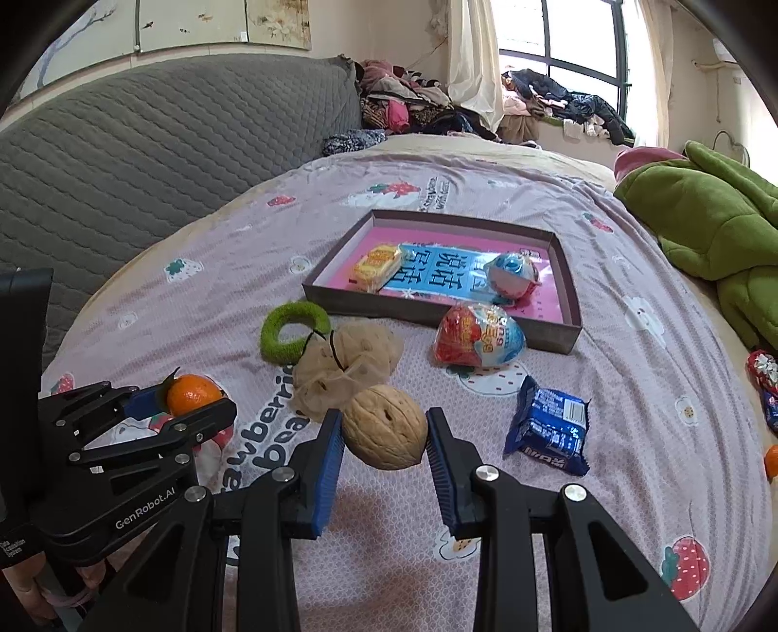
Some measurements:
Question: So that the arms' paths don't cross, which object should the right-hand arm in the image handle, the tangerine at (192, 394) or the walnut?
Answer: the walnut

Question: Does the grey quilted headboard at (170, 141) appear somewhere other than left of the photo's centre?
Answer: no

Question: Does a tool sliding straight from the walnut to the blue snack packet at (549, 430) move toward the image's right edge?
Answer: yes

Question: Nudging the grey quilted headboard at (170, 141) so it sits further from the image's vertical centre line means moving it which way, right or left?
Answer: left

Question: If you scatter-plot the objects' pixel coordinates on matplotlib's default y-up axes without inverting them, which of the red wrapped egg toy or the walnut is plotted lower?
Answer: the red wrapped egg toy

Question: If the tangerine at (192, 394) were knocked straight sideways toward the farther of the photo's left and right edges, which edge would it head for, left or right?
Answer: right

